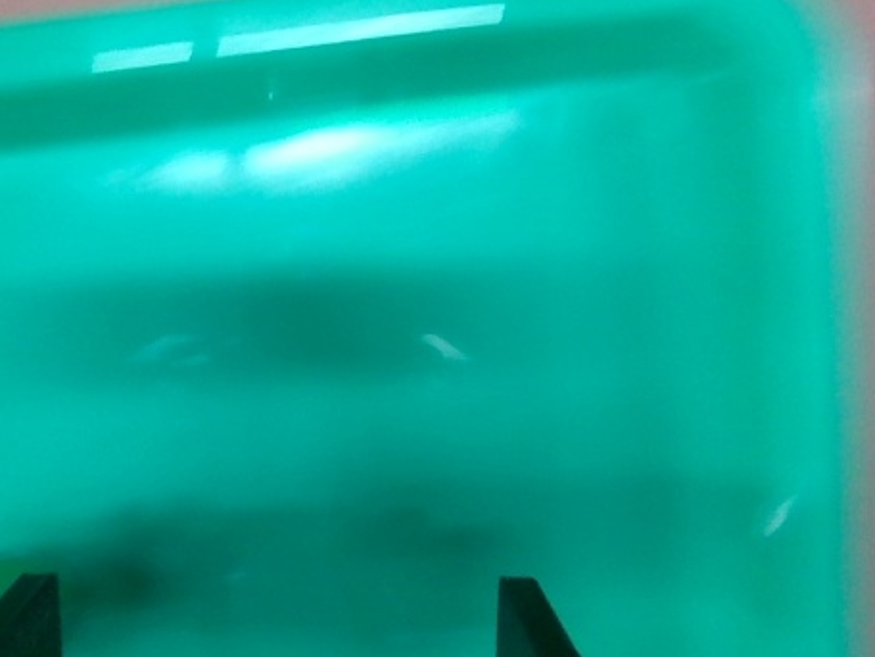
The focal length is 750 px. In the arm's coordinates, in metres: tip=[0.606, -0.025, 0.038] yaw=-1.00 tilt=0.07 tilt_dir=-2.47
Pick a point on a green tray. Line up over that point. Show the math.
Green tray: pixel (290, 317)
Where the gripper would land: (290, 509)
Error right in the image ≈ 0.002 m
Error up in the image ≈ 0.055 m
Image right, in the arm's axes = (cos(yaw), sin(yaw)) = (cos(-1.00), sin(-1.00)) = (0.540, -0.841)
Image up, in the arm's axes = (-sin(yaw), cos(yaw)) = (0.841, 0.540)
Move = error right × image right + error up × image up = 0.002 × (0.540, -0.841) + 0.055 × (0.841, 0.540) = (0.047, 0.028) m
New position = tip + move = (0.606, -0.025) + (0.047, 0.028) = (0.653, 0.003) m
Distance to move = √(0.047² + 0.028²) = 0.055 m
Lined up to begin with (within 0.02 m)? 0.055 ≥ 0.02, so no
